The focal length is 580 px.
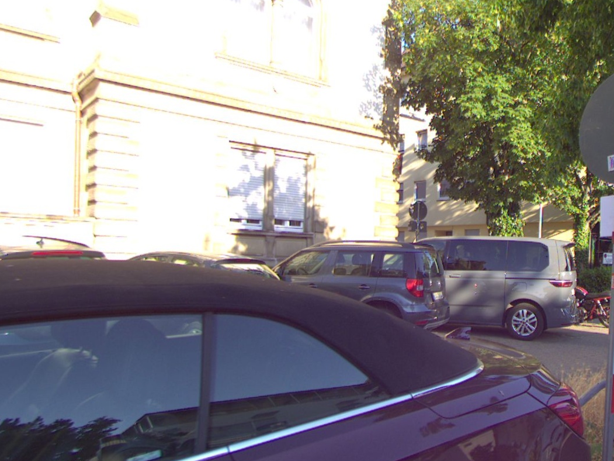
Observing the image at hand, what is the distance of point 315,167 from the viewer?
14551 millimetres

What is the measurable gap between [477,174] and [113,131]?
8.70 metres

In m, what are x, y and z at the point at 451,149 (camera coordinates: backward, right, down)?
(-15.99, 4.06, -2.18)

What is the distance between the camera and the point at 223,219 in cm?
1316

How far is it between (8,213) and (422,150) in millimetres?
10639

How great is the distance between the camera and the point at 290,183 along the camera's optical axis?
47.4 feet

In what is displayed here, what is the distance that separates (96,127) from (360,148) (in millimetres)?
6330

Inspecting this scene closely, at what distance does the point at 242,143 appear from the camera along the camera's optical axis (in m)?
13.6

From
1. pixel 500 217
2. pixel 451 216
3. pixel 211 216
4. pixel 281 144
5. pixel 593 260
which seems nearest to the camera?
pixel 211 216

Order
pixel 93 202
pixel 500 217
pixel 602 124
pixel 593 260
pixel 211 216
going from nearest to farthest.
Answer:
pixel 602 124 < pixel 93 202 < pixel 211 216 < pixel 500 217 < pixel 593 260

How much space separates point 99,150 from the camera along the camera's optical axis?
1200 centimetres

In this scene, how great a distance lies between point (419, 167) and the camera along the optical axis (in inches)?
1263

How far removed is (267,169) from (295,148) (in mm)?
882

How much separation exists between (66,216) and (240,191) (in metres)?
3.65

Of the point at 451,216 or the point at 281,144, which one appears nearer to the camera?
the point at 281,144

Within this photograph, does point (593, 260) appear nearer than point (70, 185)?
No

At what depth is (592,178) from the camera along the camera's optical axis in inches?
801

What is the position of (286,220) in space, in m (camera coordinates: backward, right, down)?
(-14.45, -0.44, -0.23)

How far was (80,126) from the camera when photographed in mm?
13212

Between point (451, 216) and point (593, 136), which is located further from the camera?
point (451, 216)

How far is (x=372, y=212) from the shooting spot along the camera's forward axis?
15451 mm

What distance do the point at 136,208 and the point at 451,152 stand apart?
28.1 feet

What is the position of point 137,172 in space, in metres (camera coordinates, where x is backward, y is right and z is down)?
(-12.32, -3.30, -1.09)
